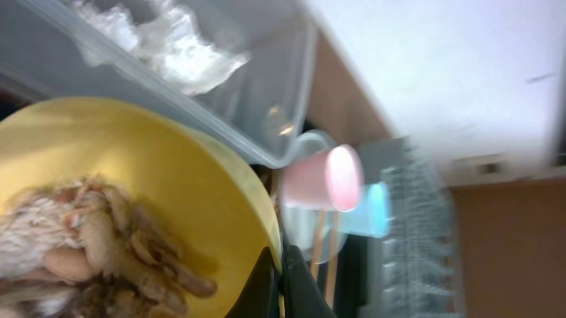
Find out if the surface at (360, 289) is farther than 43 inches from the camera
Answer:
No
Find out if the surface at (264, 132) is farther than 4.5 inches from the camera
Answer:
Yes
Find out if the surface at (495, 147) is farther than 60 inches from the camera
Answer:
No
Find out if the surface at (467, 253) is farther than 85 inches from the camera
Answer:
No
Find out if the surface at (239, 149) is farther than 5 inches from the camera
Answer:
Yes
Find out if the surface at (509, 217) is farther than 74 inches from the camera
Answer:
No
